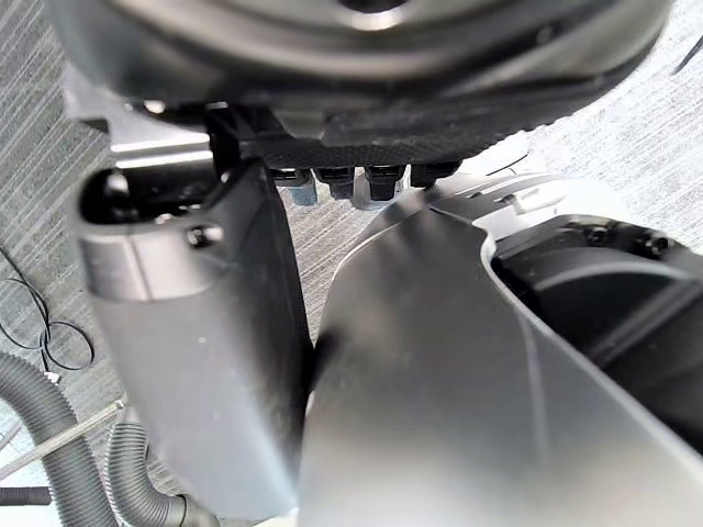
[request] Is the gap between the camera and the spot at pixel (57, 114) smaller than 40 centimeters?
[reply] no
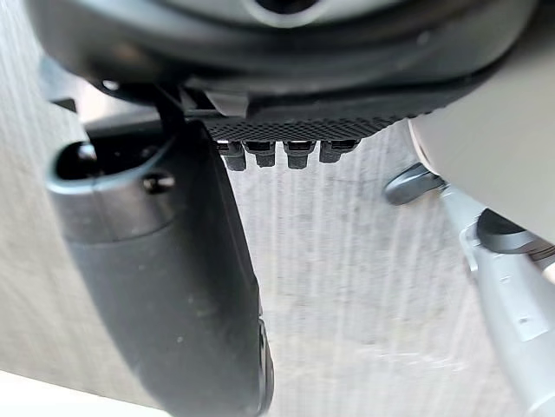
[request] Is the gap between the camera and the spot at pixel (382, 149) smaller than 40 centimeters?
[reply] no
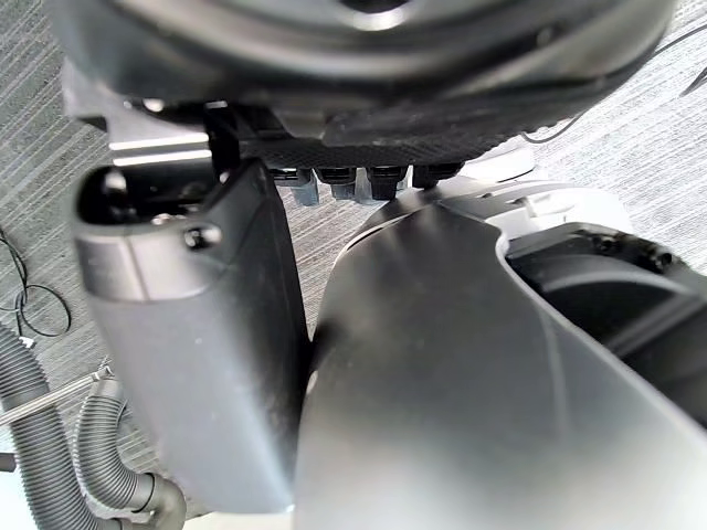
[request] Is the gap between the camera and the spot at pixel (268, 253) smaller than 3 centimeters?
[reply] no
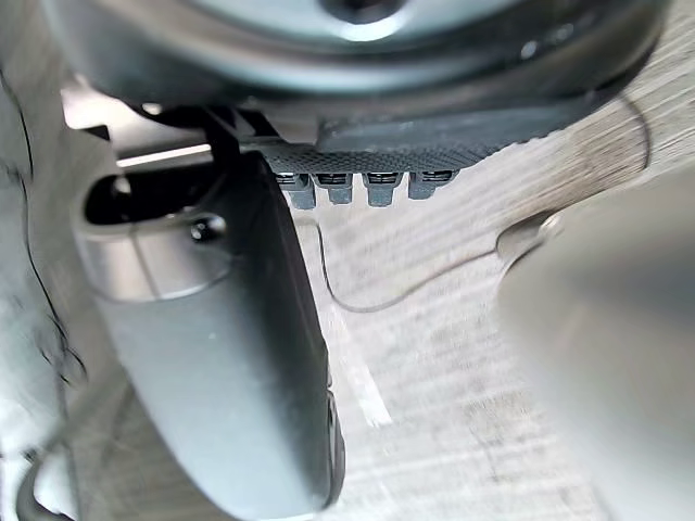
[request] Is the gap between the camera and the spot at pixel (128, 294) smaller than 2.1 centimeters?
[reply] no
